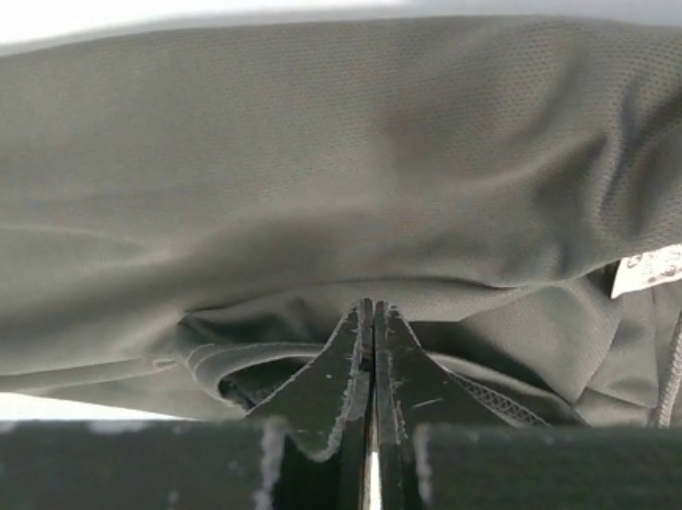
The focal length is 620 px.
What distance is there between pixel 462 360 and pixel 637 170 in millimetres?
94

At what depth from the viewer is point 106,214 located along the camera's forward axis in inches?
7.97

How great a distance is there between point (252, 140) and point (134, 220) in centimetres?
5.3

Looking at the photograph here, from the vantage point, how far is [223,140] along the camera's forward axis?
0.178 metres

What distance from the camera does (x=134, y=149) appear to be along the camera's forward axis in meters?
0.189

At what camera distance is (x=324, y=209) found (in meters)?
0.186

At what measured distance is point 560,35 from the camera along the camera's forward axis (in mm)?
139

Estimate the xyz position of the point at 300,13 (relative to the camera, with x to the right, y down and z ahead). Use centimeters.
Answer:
(-1.1, -6.5, 16.5)

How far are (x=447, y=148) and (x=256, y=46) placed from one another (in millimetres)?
59

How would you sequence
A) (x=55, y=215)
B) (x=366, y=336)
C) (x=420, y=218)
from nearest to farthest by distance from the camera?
(x=366, y=336)
(x=420, y=218)
(x=55, y=215)

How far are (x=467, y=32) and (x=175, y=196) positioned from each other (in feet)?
0.328

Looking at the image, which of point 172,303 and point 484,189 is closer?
point 484,189

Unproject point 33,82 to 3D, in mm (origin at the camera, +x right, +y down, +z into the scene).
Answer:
(-92, -52, 189)

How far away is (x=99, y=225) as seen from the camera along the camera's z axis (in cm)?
20.6

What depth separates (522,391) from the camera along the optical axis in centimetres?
20.7

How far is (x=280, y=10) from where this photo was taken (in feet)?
0.543

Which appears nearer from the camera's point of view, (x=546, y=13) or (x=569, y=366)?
(x=546, y=13)

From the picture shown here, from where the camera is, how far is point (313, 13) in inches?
6.48

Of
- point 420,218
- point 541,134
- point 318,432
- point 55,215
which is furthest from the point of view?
point 55,215

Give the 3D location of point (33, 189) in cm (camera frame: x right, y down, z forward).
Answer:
(-10.0, -2.2, 20.5)

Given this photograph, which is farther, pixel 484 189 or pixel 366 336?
pixel 484 189

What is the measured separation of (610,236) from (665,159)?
21 millimetres

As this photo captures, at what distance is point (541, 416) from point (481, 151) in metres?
0.101
